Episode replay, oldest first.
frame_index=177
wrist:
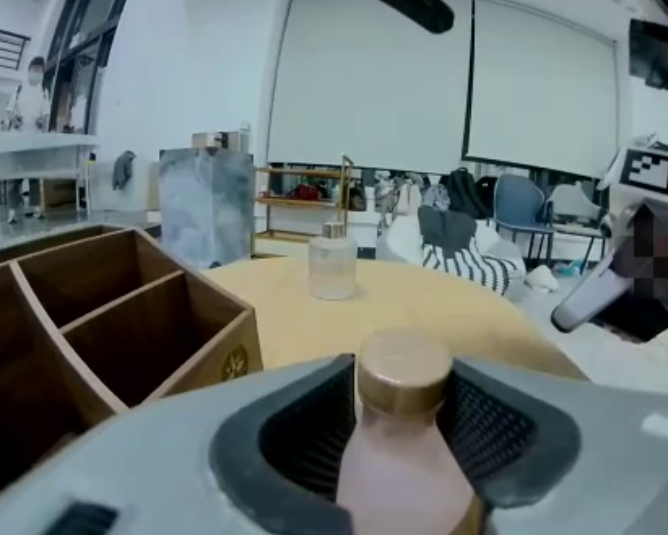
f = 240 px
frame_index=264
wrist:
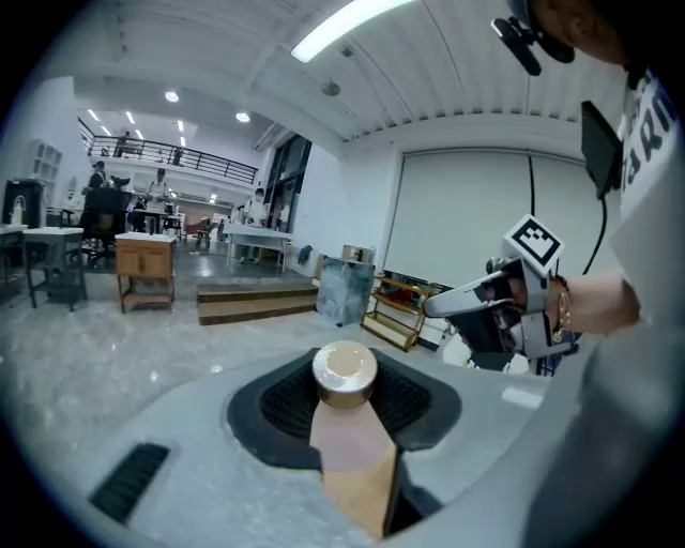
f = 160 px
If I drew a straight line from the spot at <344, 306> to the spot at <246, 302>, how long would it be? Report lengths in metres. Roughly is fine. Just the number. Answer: 1.2
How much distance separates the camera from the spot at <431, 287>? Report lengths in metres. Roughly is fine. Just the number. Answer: 1.7
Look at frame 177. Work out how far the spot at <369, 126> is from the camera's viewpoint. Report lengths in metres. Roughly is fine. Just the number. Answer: 1.9
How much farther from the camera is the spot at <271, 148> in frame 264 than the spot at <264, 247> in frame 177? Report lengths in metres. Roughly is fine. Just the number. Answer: 3.6
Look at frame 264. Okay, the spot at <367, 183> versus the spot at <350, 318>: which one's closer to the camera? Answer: spot at <350, 318>
